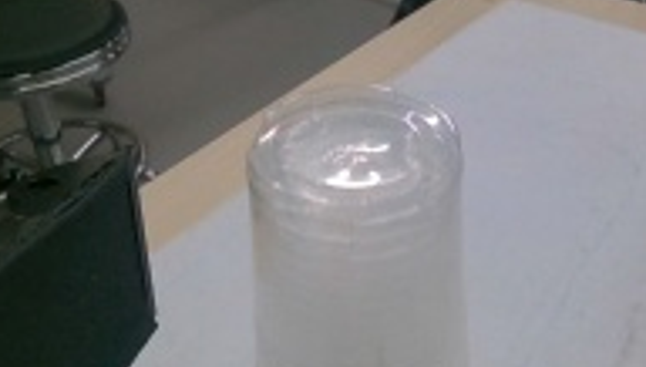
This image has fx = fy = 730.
How much more distant from the viewpoint is the point at (48, 82) than the point at (163, 190), in millimeters?
597

Find the distance between the point at (479, 116) and the camera. (Unit: millimeters)
519

The point at (213, 355) or the point at (381, 48), farther from camera?
point at (381, 48)

How far is the point at (203, 25) from me, looking through this camera, in millimeters?
2122

